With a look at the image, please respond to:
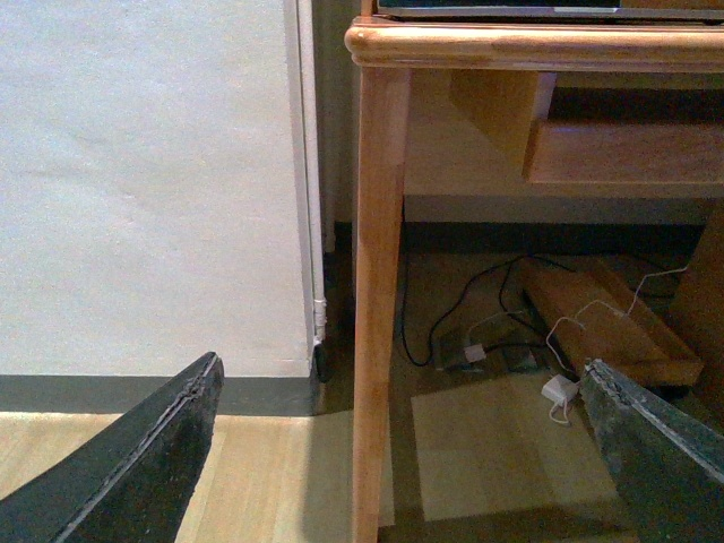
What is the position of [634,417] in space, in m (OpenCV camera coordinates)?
(0.051, 0.026, 0.084)

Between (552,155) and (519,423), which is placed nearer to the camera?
(552,155)

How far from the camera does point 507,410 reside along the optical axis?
99.5cm

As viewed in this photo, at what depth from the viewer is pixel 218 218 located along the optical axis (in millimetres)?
727

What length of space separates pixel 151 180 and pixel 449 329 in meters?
0.847

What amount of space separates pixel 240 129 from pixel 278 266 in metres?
0.235

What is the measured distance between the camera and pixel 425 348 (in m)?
1.175

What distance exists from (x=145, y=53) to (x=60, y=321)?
0.522m

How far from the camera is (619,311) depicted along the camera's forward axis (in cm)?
117.7

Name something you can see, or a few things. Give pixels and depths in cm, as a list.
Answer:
- white wall (147, 182): 69.0 cm

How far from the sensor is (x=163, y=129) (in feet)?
2.127

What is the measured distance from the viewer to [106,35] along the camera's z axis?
1.912 feet

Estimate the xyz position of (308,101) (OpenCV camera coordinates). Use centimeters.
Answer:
(-8.0, -26.4, 67.4)

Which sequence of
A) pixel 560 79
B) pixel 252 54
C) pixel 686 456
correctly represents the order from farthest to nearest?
pixel 252 54 > pixel 560 79 > pixel 686 456

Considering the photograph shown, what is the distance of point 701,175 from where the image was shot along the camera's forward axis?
350 millimetres

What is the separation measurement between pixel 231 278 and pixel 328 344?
0.440 metres

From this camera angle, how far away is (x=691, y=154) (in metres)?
0.341

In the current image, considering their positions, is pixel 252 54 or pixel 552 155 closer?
pixel 552 155
